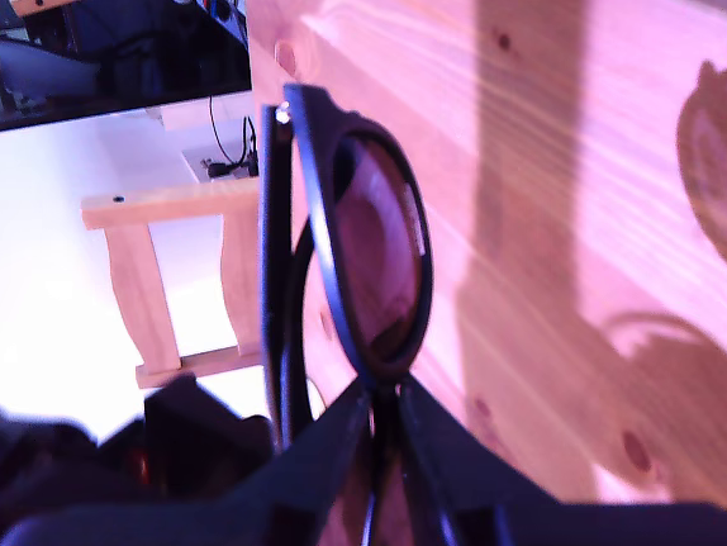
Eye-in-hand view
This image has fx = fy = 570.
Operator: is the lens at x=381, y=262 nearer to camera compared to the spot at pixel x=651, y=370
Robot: yep
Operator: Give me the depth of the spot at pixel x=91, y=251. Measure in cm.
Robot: approximately 117.5 cm
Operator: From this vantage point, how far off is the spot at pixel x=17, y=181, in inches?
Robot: approximately 50.1 in
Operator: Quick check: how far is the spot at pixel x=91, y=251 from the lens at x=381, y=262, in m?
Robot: approximately 1.186 m
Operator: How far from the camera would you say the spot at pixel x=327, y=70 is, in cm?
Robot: approximately 36.8 cm
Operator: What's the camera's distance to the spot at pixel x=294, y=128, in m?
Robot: approximately 0.108 m
